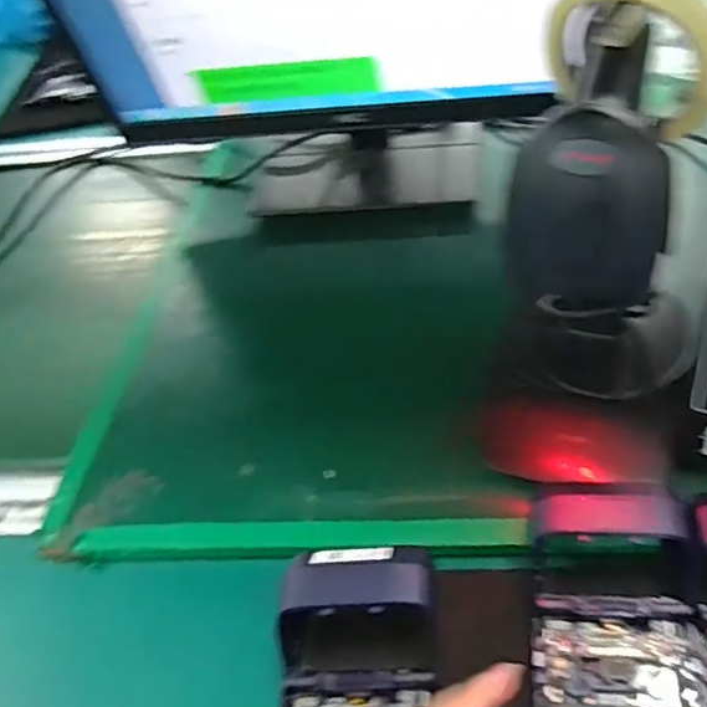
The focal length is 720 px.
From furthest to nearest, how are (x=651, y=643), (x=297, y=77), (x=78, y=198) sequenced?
(x=78, y=198), (x=297, y=77), (x=651, y=643)

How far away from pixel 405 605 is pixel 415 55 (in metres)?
0.49

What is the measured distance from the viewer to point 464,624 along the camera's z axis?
15.78 inches

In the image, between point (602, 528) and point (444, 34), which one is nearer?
point (602, 528)

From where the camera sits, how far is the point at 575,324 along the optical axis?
469mm

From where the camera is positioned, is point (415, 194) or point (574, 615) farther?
point (415, 194)

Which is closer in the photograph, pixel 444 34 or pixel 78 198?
pixel 444 34

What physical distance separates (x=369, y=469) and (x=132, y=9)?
39.2 centimetres

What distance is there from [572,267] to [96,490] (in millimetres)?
358

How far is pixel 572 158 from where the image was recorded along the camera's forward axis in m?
0.27

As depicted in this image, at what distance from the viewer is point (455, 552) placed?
1.301 ft

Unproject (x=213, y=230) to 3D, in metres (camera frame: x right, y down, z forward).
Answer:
(-0.127, -0.116, 0.679)

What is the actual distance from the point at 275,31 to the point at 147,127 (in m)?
0.15

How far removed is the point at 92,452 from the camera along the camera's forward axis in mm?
520

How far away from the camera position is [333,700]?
0.38 m

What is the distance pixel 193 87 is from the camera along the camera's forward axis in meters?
0.62

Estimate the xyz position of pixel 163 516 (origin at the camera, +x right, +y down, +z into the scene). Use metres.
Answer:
(-0.118, 0.102, 0.482)

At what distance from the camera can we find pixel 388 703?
0.37 meters

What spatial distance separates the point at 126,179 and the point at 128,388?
1.077ft

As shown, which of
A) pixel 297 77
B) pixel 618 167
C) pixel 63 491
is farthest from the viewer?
pixel 297 77

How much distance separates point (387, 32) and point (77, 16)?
256mm

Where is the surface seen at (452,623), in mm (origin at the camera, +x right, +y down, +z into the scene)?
(57, 148, 403)

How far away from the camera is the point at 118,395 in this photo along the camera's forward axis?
21.65 inches
